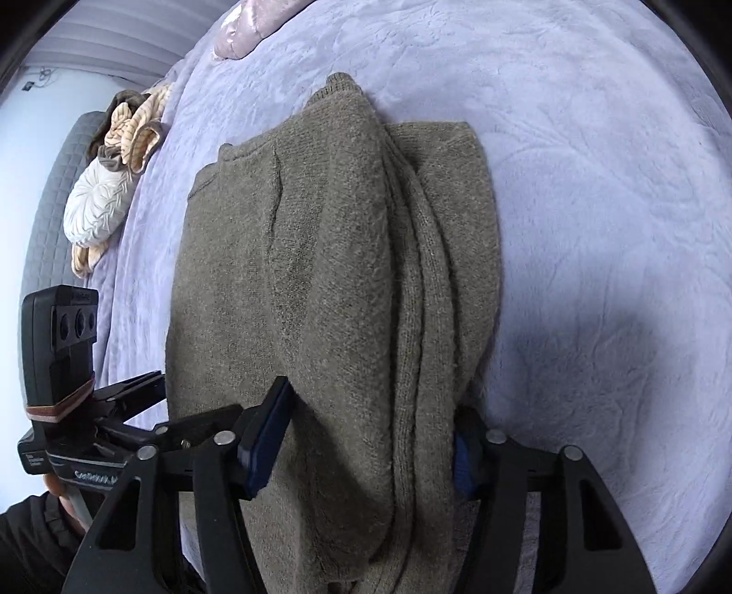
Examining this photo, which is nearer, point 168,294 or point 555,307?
point 555,307

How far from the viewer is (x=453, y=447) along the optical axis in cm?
7.8

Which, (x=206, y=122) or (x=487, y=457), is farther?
(x=206, y=122)

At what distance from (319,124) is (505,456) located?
0.14 metres

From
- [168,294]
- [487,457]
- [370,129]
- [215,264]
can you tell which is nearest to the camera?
[487,457]

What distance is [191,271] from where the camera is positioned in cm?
17.5

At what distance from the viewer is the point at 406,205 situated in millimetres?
94

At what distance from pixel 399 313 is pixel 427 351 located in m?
0.01

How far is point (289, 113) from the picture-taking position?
157mm

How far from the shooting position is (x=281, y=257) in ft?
0.36

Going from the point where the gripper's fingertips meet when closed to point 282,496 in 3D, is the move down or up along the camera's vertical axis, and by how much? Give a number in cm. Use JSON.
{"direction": "down", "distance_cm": 5.5}

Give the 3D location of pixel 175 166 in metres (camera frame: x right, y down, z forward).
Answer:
(-0.275, -0.218, 0.312)

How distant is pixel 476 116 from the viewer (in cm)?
9.2

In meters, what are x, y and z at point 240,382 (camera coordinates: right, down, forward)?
(-0.062, 0.037, 0.135)

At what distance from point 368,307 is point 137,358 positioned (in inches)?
18.53

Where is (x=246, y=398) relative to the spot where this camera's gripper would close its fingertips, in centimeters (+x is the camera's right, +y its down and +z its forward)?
(-6.0, 0.9, 0.4)

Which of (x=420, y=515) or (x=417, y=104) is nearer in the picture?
(x=420, y=515)

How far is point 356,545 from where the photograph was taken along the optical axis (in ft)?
0.27

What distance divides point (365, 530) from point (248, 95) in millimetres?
339

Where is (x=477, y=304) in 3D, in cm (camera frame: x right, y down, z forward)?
(4.0, -0.2, 8.9)

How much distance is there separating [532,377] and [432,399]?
0.124 feet

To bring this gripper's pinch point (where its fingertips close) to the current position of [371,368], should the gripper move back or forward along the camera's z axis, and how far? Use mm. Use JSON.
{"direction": "back", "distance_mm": 47}

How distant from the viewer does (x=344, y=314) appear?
84 mm

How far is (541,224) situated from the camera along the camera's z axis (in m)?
0.08

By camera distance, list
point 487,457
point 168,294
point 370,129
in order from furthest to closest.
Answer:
point 168,294
point 370,129
point 487,457

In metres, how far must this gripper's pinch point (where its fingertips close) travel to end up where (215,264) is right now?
0.12

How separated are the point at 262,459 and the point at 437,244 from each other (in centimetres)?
8.7
